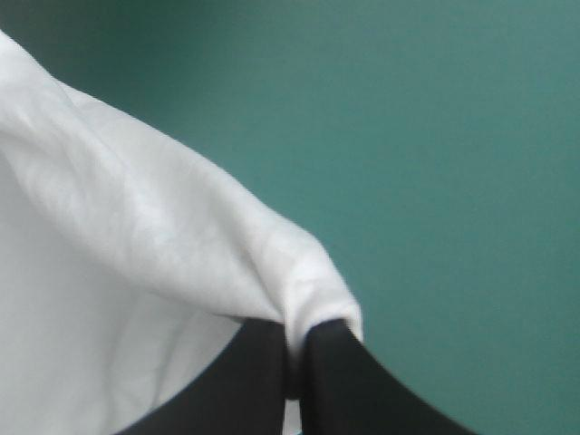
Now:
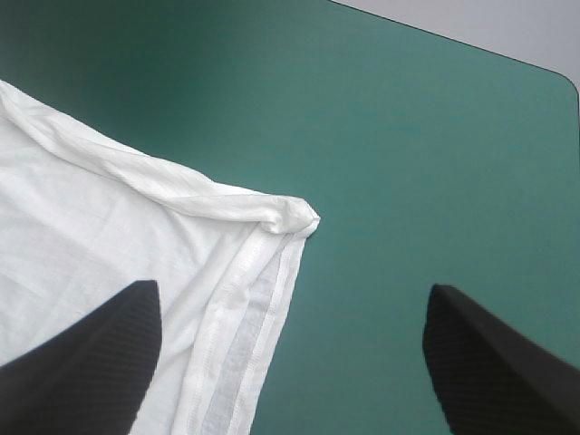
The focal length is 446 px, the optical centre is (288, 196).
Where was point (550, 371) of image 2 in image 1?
on the gripper
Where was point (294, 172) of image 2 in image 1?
[374, 108]
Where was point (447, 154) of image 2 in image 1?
[576, 109]
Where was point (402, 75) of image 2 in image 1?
out of view
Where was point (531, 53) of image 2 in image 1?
out of view
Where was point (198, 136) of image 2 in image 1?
[247, 35]
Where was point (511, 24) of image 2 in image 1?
out of view
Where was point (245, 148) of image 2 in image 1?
[311, 63]
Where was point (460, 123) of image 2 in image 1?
out of view
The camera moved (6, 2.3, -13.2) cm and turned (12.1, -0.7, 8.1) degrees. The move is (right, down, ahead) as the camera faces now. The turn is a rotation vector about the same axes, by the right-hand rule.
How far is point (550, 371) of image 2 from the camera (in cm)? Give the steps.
In image 1: it moves with the camera, so can't triangulate
Depth by eye ≈ 7.9 cm
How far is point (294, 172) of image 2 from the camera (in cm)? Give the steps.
In image 1: (374, 108)
Lens distortion: small
With the camera's turn undone = (374, 108) rotated by (-12.1, 0.7, -8.1) degrees = (371, 192)
Parallax in x = 371 − 294 = 77 px
Pixels from centre = 371 − 288 = 83 px
Depth = (focal length × move right − pixels from centre × move ahead) ÷ parallax = (446 × 6 − 83 × (-13.2)) ÷ 77 = (2676 − (-1095.6)) ÷ 77 = 3771.6 ÷ 77 = 49.0 cm
